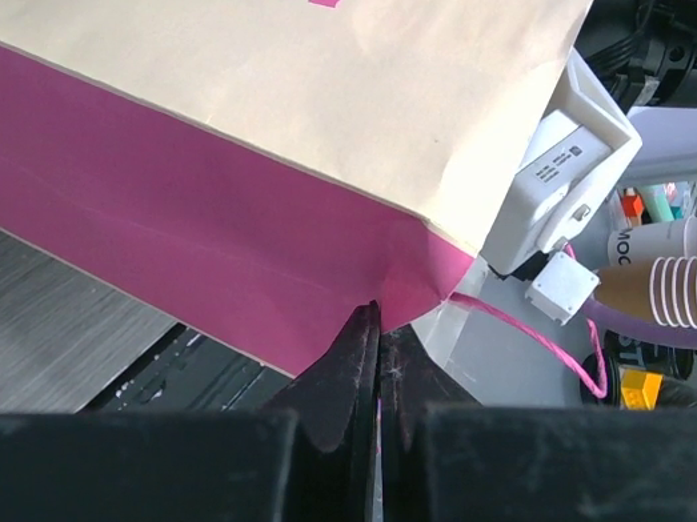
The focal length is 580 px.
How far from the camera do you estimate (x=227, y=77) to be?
0.115 m

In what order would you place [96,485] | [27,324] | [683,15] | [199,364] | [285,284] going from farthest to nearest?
[199,364], [27,324], [683,15], [285,284], [96,485]

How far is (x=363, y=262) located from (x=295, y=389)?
37 mm

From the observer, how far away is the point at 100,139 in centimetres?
13.1

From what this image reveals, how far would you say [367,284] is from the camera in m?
0.125

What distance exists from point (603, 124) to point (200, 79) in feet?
0.396

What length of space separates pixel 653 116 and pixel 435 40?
782mm

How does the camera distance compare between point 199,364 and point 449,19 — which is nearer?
point 449,19

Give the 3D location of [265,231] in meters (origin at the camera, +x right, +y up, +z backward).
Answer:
(-0.018, 0.007, -0.127)

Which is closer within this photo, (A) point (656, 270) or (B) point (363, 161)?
(B) point (363, 161)

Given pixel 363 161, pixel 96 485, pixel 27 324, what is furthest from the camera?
pixel 27 324

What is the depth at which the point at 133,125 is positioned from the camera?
12.2 centimetres

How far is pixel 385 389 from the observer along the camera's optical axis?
91mm

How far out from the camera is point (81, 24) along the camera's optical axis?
0.123 metres

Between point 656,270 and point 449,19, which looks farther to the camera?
point 656,270

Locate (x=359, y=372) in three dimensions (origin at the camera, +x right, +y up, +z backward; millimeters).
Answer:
(2, -18, -95)

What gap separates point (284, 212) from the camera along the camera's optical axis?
0.391ft

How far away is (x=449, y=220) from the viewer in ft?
0.338

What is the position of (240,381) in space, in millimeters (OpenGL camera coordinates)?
(-71, -80, -392)

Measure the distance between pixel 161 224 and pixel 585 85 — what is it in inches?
5.19

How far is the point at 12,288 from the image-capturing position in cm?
30.2

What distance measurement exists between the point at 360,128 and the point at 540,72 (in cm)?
4.0

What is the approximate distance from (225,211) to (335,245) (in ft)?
0.090
